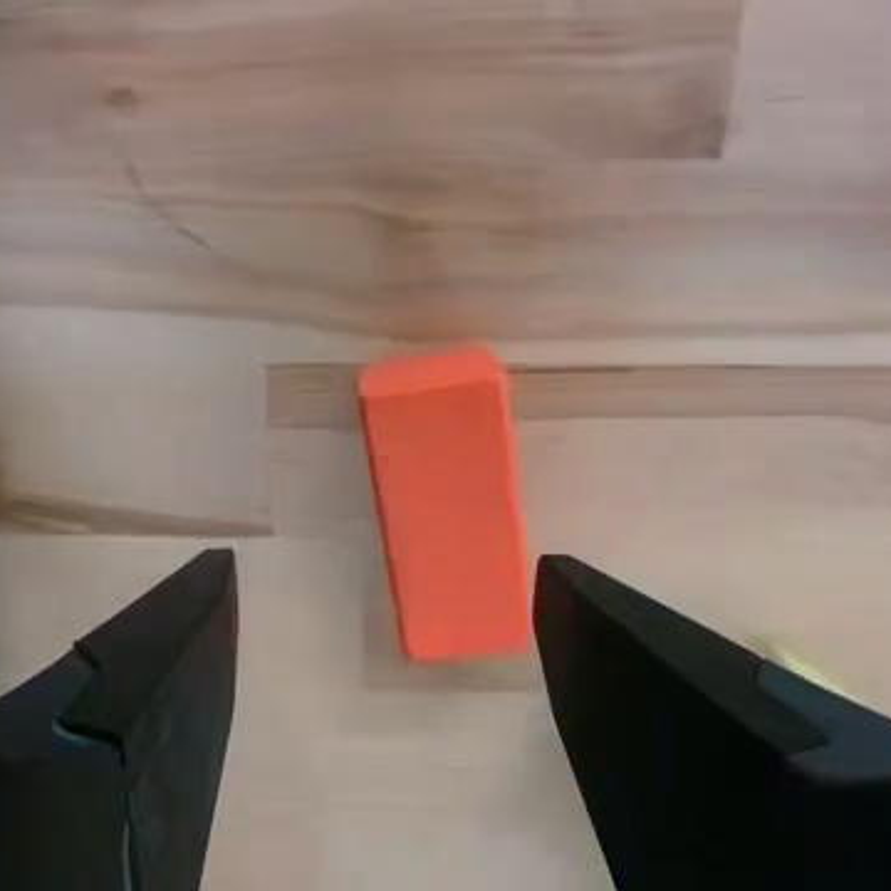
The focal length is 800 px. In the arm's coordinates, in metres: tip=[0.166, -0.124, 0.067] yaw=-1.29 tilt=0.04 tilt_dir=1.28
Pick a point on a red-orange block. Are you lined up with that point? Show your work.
Red-orange block: at (444, 503)
Where the gripper would land: (394, 452)
Offset right in the picture ≈ 0.010 m
Offset up in the picture ≈ -0.011 m
Picture right, in the arm's axes = (cos(yaw), sin(yaw)) = (cos(-1.29), sin(-1.29)) = (0.277, -0.961)
Picture up, in the arm's axes = (-sin(yaw), cos(yaw)) = (0.961, 0.277)
Move = offset right × picture right + offset up × picture up = 0.010 × (0.277, -0.961) + (-0.011) × (0.961, 0.277) = (-0.008, -0.013) m
Target = tip + move = (0.166, -0.124) + (-0.008, -0.013) = (0.158, -0.137) m
Distance to move = √((-0.008)² + (-0.013)²) = 0.015 m
Lined up (within 0.02 m)? 0.015 < 0.02, so yes
